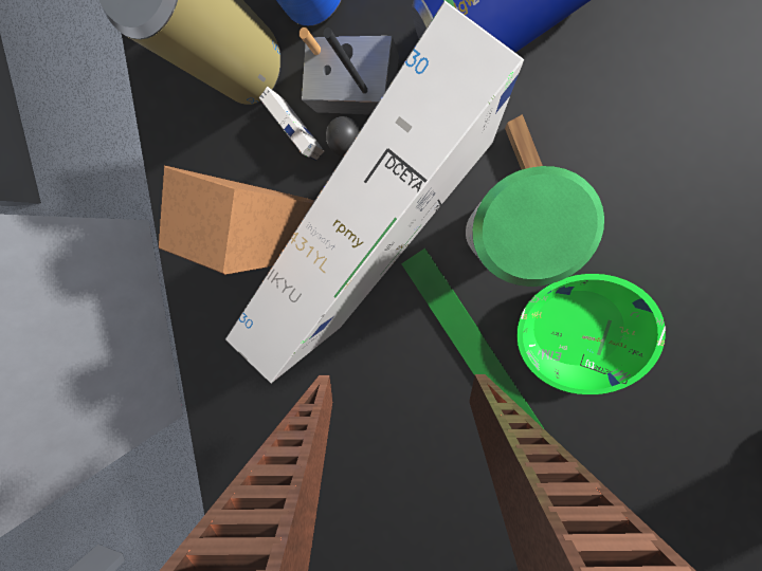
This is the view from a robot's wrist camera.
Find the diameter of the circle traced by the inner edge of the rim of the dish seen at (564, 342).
4 in
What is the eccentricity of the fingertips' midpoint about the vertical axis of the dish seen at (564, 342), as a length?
5 in
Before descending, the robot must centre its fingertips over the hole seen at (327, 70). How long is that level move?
9 in
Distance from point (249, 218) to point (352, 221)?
2 in
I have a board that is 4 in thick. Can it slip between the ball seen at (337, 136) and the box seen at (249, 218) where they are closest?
no
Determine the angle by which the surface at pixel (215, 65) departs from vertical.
0°
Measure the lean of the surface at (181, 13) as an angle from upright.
0°
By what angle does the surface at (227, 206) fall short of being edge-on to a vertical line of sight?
89°
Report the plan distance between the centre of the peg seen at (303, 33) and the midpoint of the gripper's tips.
10 in
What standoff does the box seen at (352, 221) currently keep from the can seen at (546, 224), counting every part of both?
1 in
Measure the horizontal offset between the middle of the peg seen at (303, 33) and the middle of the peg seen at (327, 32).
2 in
